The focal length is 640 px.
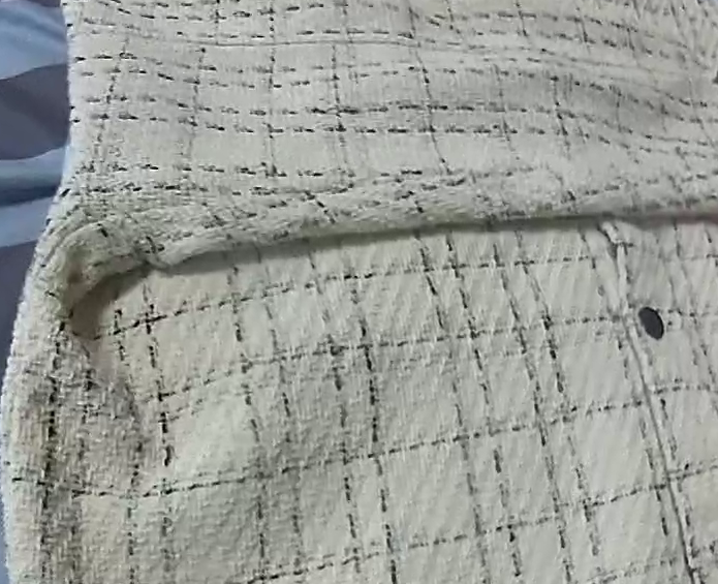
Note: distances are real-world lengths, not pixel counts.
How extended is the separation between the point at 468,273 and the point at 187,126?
5.47 inches

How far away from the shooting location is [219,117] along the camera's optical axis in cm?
28.4

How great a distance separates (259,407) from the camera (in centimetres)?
21.8

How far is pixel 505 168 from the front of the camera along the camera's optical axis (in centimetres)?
29.1

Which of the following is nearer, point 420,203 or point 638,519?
point 638,519

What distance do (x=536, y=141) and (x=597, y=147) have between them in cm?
3.5

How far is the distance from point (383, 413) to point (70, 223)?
0.448 feet

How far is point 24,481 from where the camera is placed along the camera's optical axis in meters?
0.191

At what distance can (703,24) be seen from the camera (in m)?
0.397

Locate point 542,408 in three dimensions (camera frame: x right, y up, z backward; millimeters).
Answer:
(71, -43, -235)

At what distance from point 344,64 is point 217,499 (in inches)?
8.76

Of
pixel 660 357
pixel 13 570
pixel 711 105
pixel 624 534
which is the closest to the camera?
pixel 13 570

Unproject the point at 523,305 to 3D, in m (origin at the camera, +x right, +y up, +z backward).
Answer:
(0.067, -0.004, -0.256)

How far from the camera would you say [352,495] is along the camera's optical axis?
0.692 feet

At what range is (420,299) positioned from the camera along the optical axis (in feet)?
0.822

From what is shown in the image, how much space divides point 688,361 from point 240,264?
194 millimetres

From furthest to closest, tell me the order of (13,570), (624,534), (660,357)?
(660,357) > (624,534) > (13,570)

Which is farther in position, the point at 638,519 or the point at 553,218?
the point at 553,218

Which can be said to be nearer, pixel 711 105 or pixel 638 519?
pixel 638 519

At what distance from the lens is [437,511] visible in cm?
21.2

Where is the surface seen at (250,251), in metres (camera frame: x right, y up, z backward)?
(-0.042, 0.016, -0.247)

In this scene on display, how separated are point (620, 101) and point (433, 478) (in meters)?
0.242

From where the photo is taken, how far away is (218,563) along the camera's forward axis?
193mm
